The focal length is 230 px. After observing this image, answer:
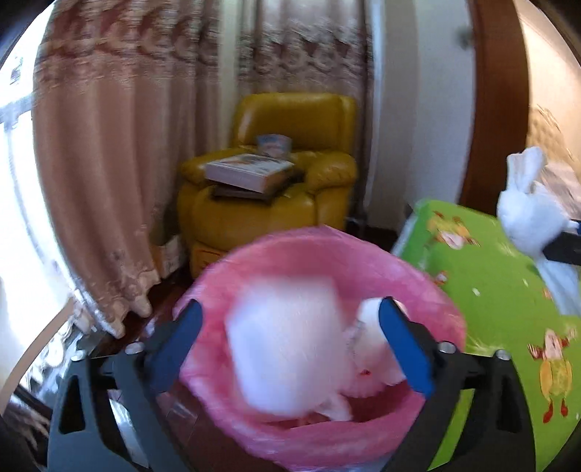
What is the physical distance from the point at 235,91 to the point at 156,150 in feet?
2.905

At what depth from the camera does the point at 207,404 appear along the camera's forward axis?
0.111m

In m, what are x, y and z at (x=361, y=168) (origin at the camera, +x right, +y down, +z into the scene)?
(0.544, -0.523, 1.631)

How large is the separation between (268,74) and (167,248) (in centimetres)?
149.1

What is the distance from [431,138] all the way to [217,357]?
1302 mm

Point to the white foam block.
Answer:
[287,342]

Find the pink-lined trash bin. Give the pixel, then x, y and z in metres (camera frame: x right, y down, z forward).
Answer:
[326,255], at (0.044, 0.023, 0.274)

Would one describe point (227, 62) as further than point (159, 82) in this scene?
Yes

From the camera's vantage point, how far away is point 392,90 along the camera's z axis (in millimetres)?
1143

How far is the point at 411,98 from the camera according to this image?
44.12 inches

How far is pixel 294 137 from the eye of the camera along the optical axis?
1351mm

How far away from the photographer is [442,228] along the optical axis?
1.229 feet

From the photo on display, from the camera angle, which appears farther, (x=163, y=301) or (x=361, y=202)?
(x=361, y=202)

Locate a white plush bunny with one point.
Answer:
(528, 218)

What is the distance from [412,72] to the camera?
1020mm

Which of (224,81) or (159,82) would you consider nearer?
(159,82)

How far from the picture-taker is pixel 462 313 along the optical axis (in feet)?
0.663

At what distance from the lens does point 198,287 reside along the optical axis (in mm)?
207

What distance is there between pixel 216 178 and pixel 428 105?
1.224m

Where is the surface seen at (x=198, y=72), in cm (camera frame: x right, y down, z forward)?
(-56.1, -99.2, 101.8)
